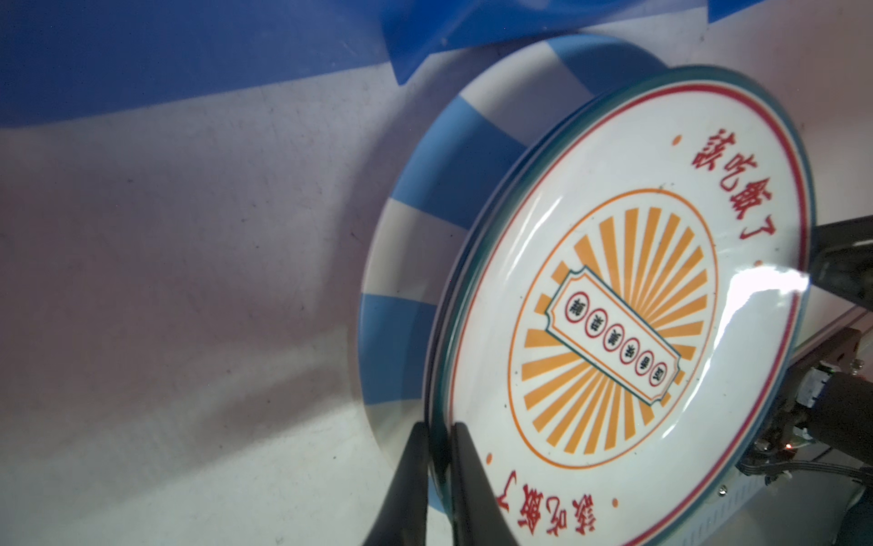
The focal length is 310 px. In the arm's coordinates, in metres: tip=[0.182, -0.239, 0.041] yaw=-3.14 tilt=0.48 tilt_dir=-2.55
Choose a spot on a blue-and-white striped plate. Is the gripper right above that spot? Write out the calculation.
Blue-and-white striped plate: at (401, 264)
Where the gripper would land: (415, 407)
Error right in the image ≈ -0.005 m
Error up in the image ≈ 0.050 m
Image right, in the arm's axes = (cos(yaw), sin(yaw)) = (cos(-3.14), sin(-3.14)) = (-1.000, -0.002)
Image up, in the arm's axes = (-sin(yaw), cos(yaw)) = (0.002, -1.000)
Move = error right × image right + error up × image up = -0.005 × (-1.000, -0.002) + 0.050 × (0.002, -1.000) = (0.005, -0.050) m
Target = tip + move = (0.182, -0.239) + (0.005, -0.050) = (0.187, -0.289) m
Length of the move = √(0.005² + (-0.050)²) = 0.050 m
Lined up (within 0.02 m)? 0.050 ≥ 0.02, so no
